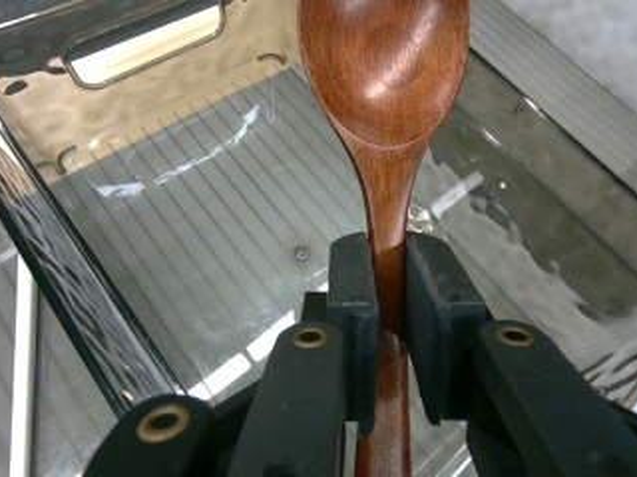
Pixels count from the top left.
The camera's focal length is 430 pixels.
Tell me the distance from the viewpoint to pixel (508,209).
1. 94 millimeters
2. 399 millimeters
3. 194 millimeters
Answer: 3
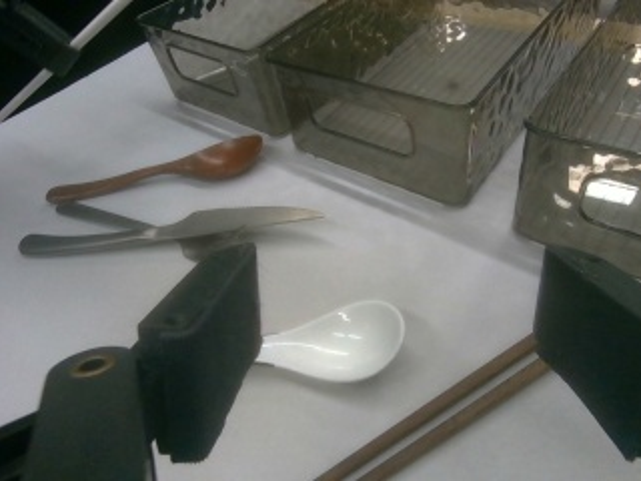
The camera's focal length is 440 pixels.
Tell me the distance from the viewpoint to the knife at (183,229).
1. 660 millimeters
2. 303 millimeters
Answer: 2
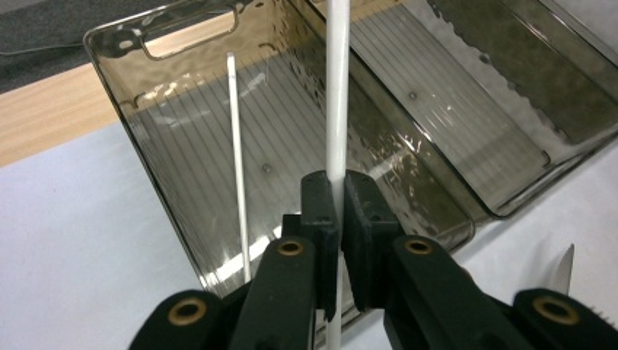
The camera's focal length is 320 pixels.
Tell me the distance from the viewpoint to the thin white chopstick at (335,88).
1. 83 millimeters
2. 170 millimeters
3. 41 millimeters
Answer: 1
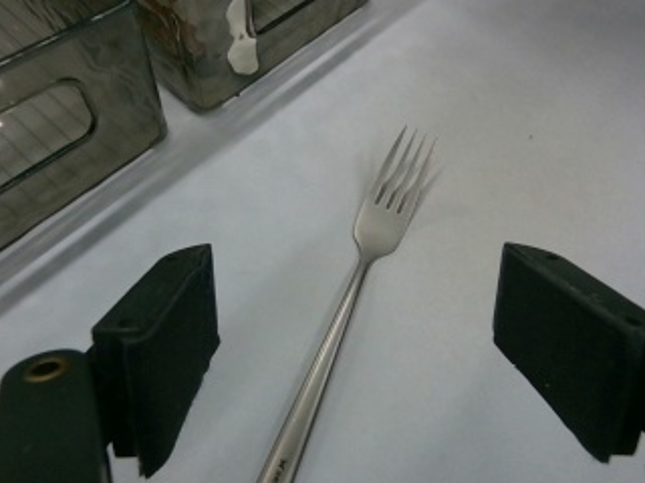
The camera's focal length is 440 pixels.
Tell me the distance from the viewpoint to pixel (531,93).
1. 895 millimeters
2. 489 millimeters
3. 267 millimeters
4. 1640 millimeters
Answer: 3
